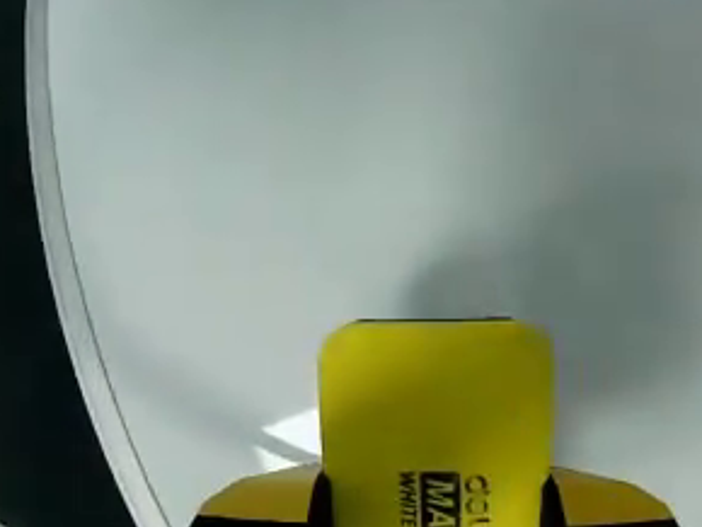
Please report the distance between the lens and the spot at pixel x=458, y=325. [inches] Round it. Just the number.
4
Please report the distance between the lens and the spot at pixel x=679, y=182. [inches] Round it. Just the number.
6
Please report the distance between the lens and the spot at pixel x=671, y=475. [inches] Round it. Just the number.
6
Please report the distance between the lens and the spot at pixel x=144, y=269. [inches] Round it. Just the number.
8
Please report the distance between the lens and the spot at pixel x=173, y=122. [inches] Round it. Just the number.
8
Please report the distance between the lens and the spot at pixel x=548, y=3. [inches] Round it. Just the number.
7
